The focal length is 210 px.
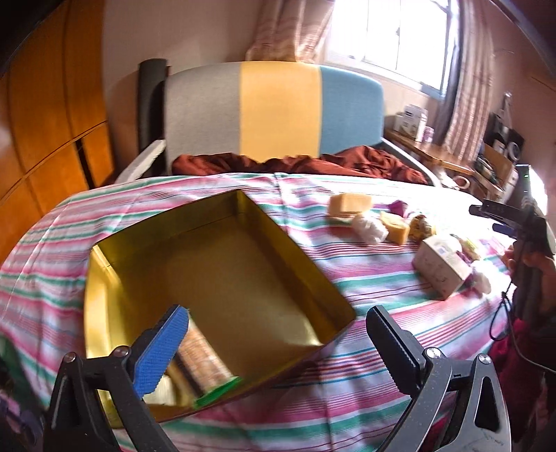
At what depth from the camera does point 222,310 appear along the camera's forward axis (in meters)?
0.243

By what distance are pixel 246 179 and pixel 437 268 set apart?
1.406 feet

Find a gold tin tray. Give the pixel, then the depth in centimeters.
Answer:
(132,264), 28.2 centimeters

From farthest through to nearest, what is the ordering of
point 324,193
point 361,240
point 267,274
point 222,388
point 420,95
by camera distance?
point 420,95 > point 324,193 > point 361,240 > point 267,274 > point 222,388

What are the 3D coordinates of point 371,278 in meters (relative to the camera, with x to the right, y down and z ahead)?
(0.137, 0.051, 0.283)

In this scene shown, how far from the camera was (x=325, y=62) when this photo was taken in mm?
905

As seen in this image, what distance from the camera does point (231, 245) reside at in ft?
1.058

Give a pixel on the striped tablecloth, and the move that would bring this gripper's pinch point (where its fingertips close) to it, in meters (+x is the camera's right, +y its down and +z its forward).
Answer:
[347, 277], offset (0.099, 0.014, 0.152)

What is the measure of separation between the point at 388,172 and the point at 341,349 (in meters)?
0.735

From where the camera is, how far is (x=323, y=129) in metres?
0.905

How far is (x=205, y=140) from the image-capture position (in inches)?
34.31

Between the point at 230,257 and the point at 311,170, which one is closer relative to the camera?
the point at 230,257

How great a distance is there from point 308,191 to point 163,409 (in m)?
0.455

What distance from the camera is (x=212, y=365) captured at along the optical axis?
0.171 metres

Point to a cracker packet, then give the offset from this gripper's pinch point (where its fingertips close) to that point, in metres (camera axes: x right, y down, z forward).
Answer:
(204, 357), offset (-0.069, 0.076, 0.045)

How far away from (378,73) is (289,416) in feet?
5.468

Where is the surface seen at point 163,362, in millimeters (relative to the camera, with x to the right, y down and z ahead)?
(-51, 54, 75)

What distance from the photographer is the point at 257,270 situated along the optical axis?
29.0 cm

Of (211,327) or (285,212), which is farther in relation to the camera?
(285,212)

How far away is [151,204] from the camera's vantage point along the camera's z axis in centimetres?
40.3
